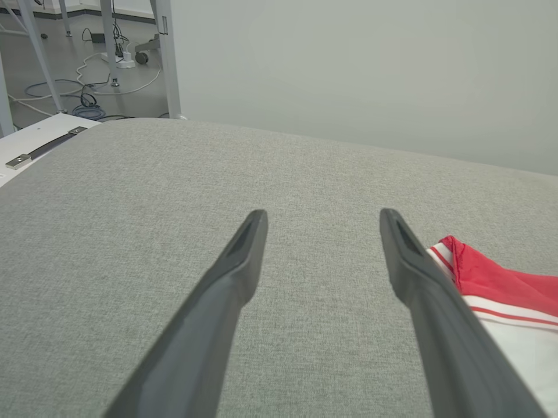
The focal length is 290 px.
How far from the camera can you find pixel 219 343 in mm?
71

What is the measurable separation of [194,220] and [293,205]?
0.327 ft

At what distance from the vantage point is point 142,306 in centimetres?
21.9

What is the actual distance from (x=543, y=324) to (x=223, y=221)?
0.970ft

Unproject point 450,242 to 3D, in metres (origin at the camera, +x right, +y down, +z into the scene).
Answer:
(0.150, 0.030, 0.234)

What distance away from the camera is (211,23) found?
582 mm

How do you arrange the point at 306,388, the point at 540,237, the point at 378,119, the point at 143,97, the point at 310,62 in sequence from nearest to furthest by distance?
the point at 306,388
the point at 540,237
the point at 310,62
the point at 378,119
the point at 143,97

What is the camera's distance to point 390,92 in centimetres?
61.7

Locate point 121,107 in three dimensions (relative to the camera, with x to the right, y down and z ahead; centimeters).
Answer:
(-69.2, -45.1, 130.6)

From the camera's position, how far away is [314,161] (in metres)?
0.384

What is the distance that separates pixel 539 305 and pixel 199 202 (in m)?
0.329

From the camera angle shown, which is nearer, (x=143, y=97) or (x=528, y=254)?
(x=528, y=254)

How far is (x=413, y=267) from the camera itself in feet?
0.246

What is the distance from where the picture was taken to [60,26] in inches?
85.21

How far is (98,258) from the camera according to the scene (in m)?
0.248

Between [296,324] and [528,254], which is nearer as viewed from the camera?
[296,324]

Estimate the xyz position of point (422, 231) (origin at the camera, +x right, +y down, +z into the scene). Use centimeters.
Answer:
(15.4, 2.4, 29.1)

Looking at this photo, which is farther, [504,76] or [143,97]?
[143,97]

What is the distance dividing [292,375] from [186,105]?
0.677m

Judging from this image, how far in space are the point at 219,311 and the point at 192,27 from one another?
67.8 centimetres

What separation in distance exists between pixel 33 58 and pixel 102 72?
438 mm

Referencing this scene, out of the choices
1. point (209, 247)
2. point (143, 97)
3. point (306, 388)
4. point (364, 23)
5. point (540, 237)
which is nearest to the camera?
point (306, 388)

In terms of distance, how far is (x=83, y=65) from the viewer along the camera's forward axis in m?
1.649
